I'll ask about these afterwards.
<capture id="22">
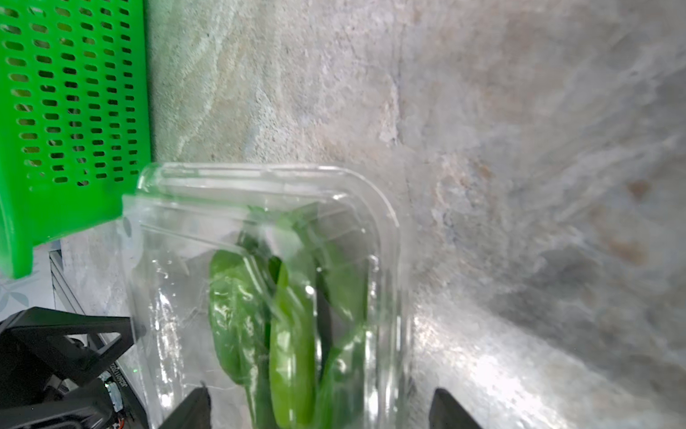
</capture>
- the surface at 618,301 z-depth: 9.7 centimeters.
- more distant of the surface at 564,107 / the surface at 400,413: The surface at 400,413.
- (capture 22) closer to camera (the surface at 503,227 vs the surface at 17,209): The surface at 503,227.
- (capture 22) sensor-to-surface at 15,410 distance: 13.9 centimeters.
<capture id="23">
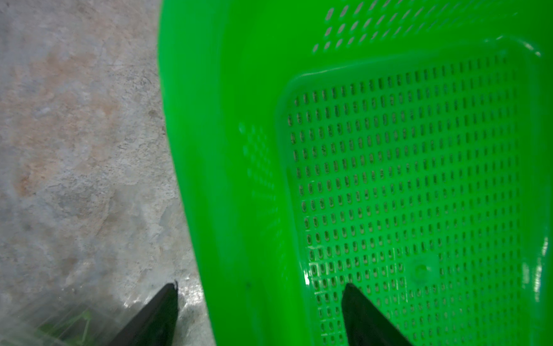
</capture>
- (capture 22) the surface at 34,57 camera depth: 16.5 centimeters.
